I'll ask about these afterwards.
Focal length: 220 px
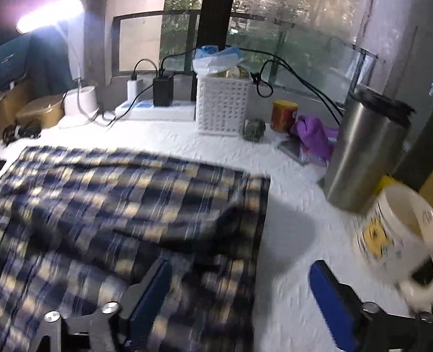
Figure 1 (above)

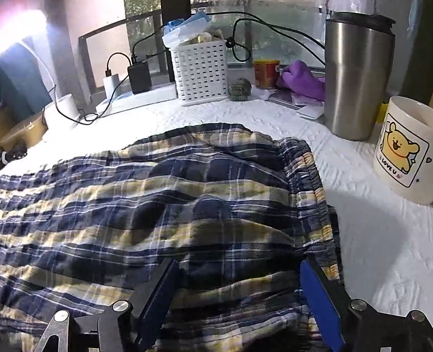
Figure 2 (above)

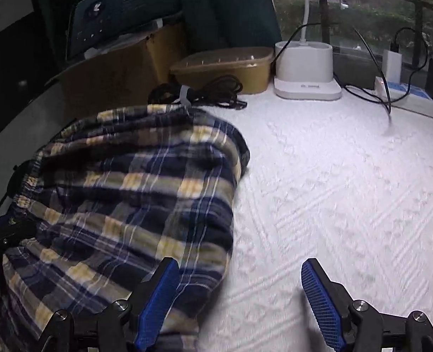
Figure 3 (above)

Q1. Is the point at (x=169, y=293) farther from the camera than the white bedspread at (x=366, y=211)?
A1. no

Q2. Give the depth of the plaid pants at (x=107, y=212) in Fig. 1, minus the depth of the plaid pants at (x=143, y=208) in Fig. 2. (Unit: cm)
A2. 8.1 cm

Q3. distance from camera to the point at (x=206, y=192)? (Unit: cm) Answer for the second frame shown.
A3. around 14.7 cm

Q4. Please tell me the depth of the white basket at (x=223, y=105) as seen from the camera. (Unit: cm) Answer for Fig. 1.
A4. around 38.3 cm

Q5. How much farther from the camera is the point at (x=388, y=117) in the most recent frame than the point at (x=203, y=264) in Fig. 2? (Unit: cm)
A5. 11.1 cm

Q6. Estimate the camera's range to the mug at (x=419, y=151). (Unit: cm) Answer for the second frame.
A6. around 12.7 cm

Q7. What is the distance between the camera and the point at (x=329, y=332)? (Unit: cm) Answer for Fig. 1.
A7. around 13.7 cm

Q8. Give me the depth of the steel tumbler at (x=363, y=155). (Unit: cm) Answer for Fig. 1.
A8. around 21.9 cm

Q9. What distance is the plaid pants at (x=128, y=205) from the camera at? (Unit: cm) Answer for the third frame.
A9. around 14.8 cm

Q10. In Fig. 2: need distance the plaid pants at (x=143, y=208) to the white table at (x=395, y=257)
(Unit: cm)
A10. around 18.9 cm

